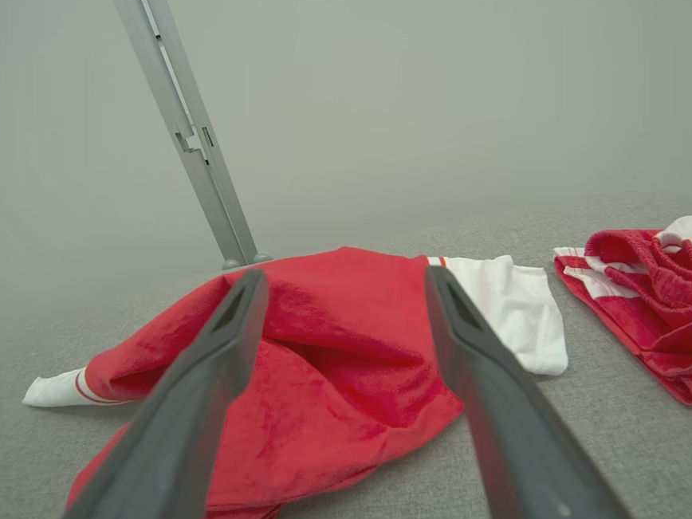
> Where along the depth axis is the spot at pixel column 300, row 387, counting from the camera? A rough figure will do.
0.21 metres
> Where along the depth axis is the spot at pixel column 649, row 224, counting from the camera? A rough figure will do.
0.38 metres
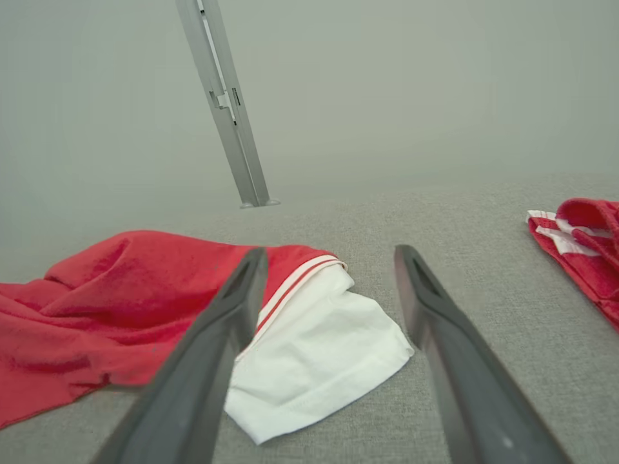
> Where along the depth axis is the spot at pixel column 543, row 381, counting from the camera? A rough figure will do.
0.18 metres
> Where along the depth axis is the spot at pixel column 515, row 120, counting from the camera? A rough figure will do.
0.64 metres
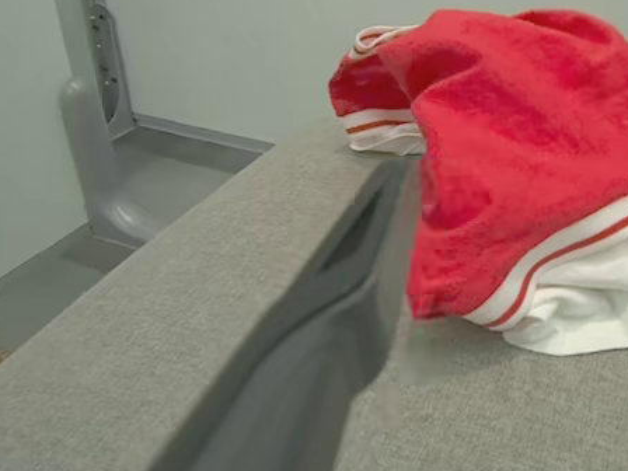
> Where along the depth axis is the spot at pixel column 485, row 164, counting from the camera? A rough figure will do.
0.26 metres
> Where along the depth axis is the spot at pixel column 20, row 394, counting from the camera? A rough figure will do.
0.31 metres
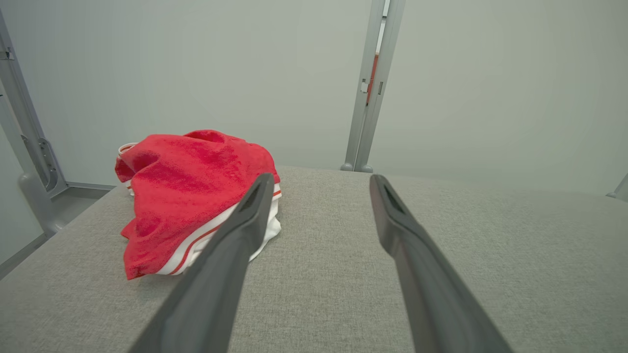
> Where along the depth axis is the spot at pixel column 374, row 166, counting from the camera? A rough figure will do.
0.78 metres
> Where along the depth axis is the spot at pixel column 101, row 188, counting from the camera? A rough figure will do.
0.83 metres
